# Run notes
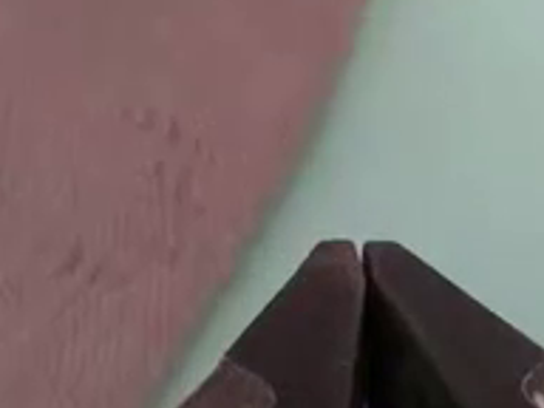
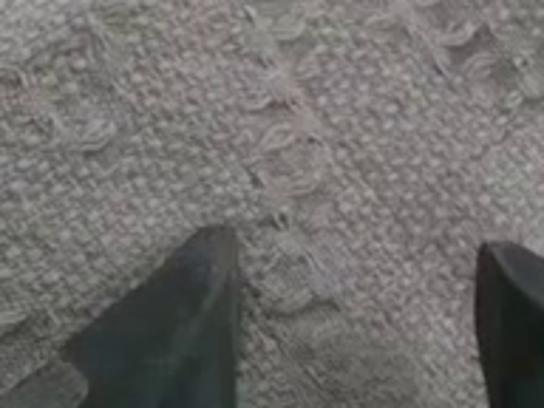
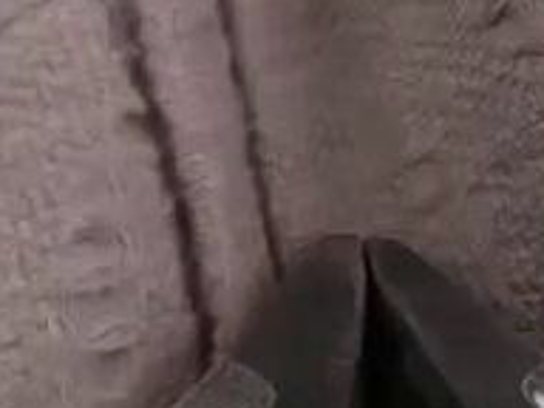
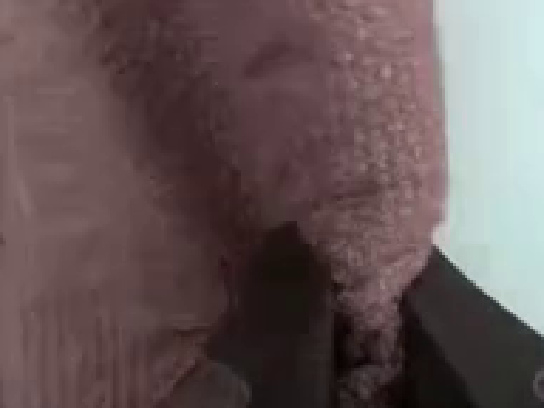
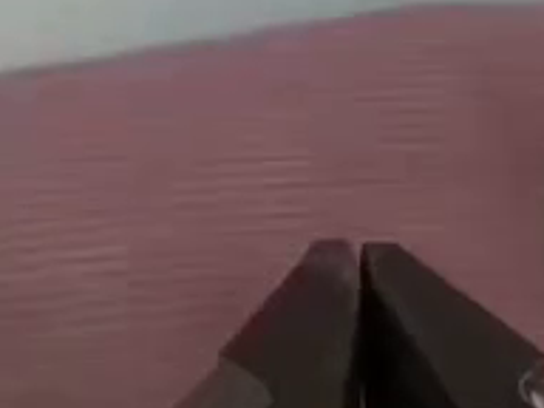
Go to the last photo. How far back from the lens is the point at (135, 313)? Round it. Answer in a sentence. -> The distance between the lens and the point at (135, 313) is 0.17m.
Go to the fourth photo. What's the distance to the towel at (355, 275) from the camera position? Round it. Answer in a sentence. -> The distance from the camera to the towel at (355, 275) is 0.09m.
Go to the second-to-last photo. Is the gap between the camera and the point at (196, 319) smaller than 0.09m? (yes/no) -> no
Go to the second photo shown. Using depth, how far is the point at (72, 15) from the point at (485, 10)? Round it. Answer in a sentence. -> A string stretched from the point at (72, 15) to the point at (485, 10) would measure 0.06m.
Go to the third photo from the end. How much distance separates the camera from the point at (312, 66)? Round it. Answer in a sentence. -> The range from the camera to the point at (312, 66) is 0.12m.
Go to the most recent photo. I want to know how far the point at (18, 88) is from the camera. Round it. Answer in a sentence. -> The camera is separated from the point at (18, 88) by 0.17m.
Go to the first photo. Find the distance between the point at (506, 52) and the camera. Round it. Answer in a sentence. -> The camera depth at the point at (506, 52) is 0.20m.
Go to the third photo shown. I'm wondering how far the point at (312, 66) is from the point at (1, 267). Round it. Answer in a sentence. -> The estimated distance from the point at (312, 66) to the point at (1, 267) is 0.05m.
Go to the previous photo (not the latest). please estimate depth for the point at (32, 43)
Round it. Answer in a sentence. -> Measured from the camera, the point at (32, 43) is 0.11m away.
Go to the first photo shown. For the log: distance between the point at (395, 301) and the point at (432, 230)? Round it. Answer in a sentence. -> Between the point at (395, 301) and the point at (432, 230), the distance is 0.09m.
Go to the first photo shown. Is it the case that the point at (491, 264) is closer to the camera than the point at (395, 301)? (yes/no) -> no
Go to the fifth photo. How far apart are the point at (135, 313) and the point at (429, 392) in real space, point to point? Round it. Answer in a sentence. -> The distance of the point at (135, 313) from the point at (429, 392) is about 0.10m.
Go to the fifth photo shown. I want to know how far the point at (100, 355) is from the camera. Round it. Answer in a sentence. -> Relative to the camera, the point at (100, 355) sits at a depth of 0.17m.
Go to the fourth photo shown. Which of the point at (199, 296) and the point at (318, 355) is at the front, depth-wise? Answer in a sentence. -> Checking the point at (199, 296) against the point at (318, 355), the one with less depth is the point at (318, 355).
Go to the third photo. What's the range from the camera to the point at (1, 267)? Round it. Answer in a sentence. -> The depth of the point at (1, 267) is 0.11m.
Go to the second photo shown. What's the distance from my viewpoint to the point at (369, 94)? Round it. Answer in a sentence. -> The estimated depth of the point at (369, 94) from the camera is 0.13m.
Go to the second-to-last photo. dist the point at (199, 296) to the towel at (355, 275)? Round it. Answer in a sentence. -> The real-world distance between the point at (199, 296) and the towel at (355, 275) is approximately 0.03m.
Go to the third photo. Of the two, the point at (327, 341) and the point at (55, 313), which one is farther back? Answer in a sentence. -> Between the point at (327, 341) and the point at (55, 313), the one lying at greater depth is the point at (55, 313).
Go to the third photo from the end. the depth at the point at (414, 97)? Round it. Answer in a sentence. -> The range from the camera to the point at (414, 97) is 0.11m.
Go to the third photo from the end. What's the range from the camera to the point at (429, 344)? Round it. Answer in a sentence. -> The camera is separated from the point at (429, 344) by 0.08m.
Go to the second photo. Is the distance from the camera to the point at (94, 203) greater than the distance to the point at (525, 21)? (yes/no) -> no
